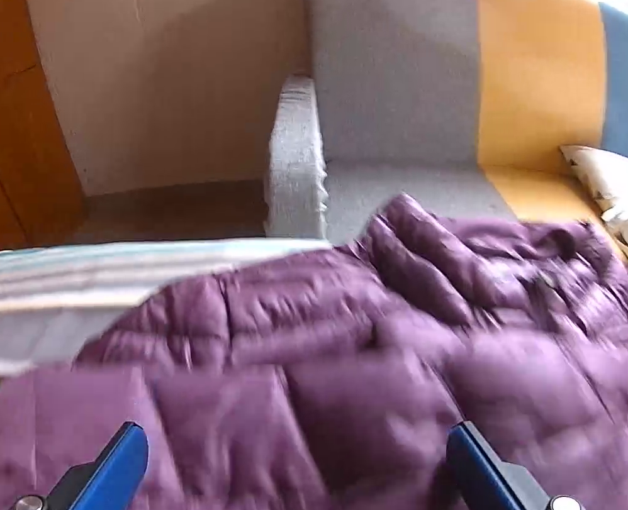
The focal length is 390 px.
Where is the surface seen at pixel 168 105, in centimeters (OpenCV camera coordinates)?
(-46.2, -50.6, 114.5)

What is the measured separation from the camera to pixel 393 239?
0.205m

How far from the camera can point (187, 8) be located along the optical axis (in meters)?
0.957

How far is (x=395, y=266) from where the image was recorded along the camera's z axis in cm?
19.5

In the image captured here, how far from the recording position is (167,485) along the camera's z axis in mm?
110

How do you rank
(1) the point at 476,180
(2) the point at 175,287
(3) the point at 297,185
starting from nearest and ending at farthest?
(2) the point at 175,287 → (3) the point at 297,185 → (1) the point at 476,180

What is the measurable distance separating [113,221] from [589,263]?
4.384 ft

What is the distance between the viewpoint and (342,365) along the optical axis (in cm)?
14.6

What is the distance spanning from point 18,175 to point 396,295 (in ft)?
4.191

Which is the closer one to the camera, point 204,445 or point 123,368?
point 204,445

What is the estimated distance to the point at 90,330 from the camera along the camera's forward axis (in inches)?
8.17

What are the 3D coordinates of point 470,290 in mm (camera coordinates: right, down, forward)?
(78, 15, 181)

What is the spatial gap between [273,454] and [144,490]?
0.160ft

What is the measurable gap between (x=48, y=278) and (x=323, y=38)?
0.738 meters

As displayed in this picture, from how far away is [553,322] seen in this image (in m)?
0.167

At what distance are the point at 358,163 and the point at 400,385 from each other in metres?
0.734

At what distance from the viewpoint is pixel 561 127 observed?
0.792 meters

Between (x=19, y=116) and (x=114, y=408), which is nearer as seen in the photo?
(x=114, y=408)

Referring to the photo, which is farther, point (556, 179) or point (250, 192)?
point (250, 192)

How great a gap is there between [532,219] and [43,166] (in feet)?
4.654

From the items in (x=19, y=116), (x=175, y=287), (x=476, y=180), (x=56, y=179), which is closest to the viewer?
(x=175, y=287)

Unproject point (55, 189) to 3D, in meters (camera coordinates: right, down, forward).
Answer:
(-0.911, -0.275, 1.156)

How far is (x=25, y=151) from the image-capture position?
0.981 m
